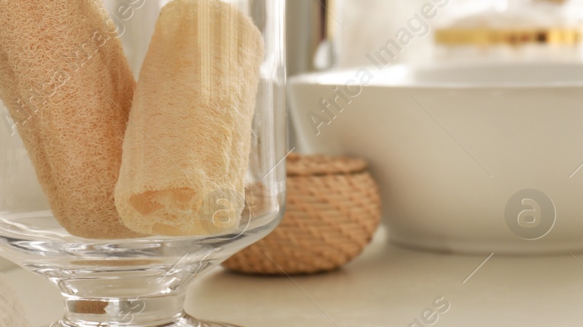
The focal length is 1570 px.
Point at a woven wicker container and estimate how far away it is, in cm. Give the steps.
Pixel: (317, 219)
Opposite edges: (243, 273), (367, 171)
Size in pixels = sqrt((367 - 243)^2 + (273 - 171)^2) = 161 px
Actual size: about 9.7 cm
Distance = focal length * actual size / size in pixels = 1570 * 9.7 / 161 = 94.6 cm
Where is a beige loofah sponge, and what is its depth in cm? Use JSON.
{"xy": [57, 74], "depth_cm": 72.2}
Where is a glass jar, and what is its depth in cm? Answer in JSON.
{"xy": [119, 72], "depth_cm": 73.9}
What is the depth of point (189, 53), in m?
0.740
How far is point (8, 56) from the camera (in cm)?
72.4
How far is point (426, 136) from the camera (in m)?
0.993
